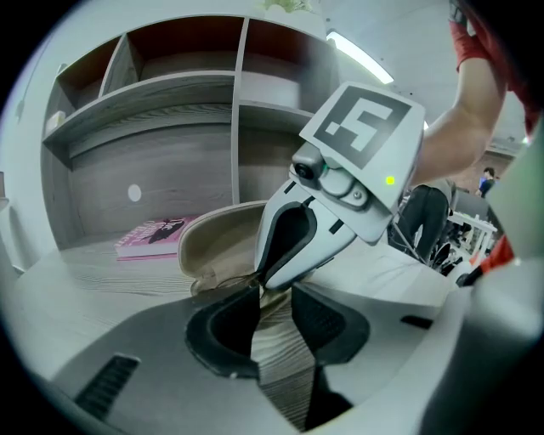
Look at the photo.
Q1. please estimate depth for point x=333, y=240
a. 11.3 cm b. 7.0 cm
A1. a.

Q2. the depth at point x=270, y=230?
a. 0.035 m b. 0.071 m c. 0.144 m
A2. c.

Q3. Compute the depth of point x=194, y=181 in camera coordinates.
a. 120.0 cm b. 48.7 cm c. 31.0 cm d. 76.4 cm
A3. c.

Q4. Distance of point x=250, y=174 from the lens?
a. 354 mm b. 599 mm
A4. a.

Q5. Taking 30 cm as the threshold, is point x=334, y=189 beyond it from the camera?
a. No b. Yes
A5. a.

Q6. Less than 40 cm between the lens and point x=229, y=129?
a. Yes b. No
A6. a.

